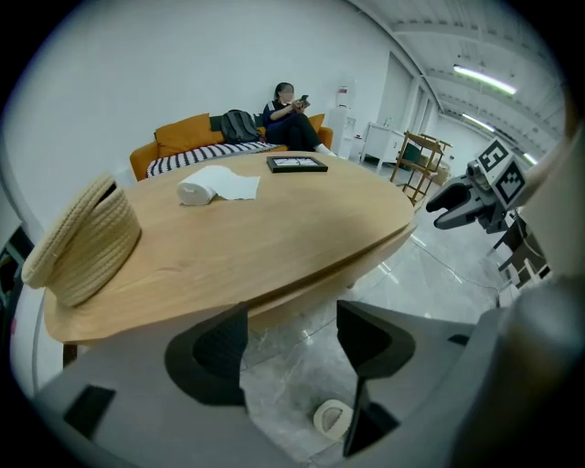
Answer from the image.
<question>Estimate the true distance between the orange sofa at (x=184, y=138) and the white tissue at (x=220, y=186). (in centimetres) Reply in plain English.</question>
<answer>The actual distance between the orange sofa at (x=184, y=138) and the white tissue at (x=220, y=186) is close to 123.2cm.</answer>
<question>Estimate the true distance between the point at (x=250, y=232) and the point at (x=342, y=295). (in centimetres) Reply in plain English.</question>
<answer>The actual distance between the point at (x=250, y=232) and the point at (x=342, y=295) is close to 55.1cm.</answer>
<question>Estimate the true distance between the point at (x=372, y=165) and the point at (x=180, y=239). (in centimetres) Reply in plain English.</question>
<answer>The actual distance between the point at (x=372, y=165) and the point at (x=180, y=239) is close to 293.4cm.</answer>
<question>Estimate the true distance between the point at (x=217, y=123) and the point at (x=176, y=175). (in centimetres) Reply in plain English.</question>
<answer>The actual distance between the point at (x=217, y=123) and the point at (x=176, y=175) is close to 117.9cm.</answer>
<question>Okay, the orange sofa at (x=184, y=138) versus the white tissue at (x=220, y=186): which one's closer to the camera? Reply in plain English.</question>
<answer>Of the orange sofa at (x=184, y=138) and the white tissue at (x=220, y=186), the one in front from the camera's view is the white tissue.</answer>
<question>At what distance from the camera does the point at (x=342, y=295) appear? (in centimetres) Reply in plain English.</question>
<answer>The range from the camera to the point at (x=342, y=295) is 56.2cm.</answer>
